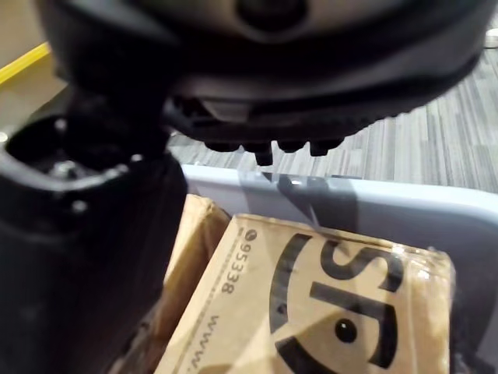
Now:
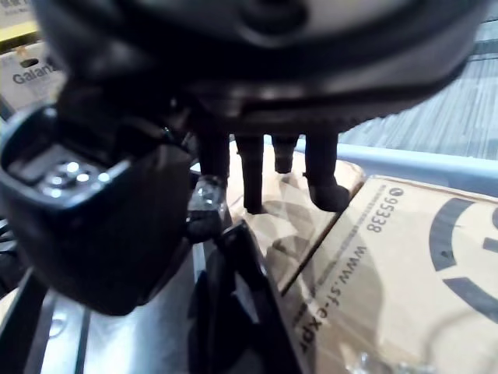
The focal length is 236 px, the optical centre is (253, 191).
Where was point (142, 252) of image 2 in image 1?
on the gripper
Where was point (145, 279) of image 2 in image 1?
on the gripper
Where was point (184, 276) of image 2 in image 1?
out of view
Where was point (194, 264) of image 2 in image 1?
out of view
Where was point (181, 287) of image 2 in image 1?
out of view
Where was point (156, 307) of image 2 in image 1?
out of view
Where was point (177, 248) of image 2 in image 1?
on the gripper
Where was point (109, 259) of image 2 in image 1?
on the gripper
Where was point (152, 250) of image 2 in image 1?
on the gripper
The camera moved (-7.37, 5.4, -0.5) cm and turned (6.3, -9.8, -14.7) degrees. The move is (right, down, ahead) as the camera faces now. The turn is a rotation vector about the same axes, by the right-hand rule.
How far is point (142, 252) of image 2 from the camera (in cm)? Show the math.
Match in image 1: it moves with the camera, so can't triangulate
Depth by eye ≈ 5.8 cm
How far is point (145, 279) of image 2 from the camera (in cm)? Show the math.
Match in image 1: it moves with the camera, so can't triangulate
Depth by eye ≈ 6.0 cm
